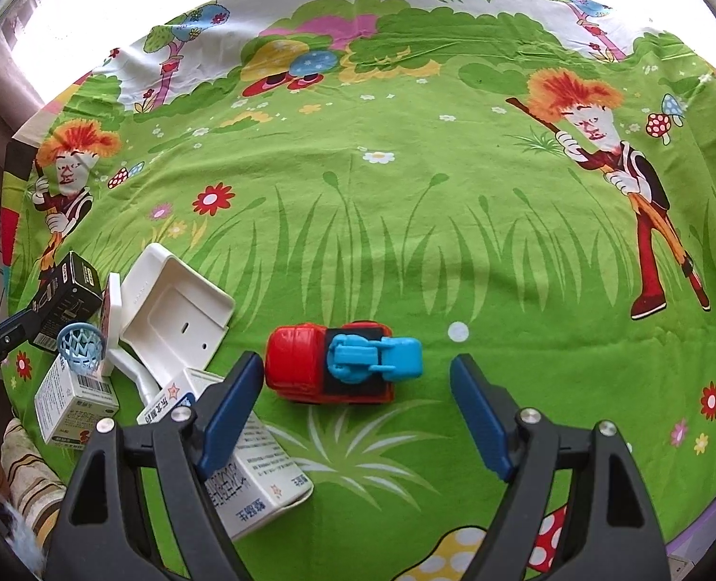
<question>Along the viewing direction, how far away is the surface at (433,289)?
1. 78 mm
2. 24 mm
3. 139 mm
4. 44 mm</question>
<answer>3</answer>
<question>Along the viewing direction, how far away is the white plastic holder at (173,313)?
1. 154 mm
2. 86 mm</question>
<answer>1</answer>
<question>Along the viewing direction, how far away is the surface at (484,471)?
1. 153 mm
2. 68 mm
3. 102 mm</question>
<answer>3</answer>
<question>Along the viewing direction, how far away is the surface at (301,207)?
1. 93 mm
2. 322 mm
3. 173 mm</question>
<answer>3</answer>
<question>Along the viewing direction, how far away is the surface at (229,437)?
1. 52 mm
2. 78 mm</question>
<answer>2</answer>
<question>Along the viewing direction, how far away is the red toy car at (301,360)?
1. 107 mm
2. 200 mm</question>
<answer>1</answer>
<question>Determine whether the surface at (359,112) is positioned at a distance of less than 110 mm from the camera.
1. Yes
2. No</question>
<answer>2</answer>
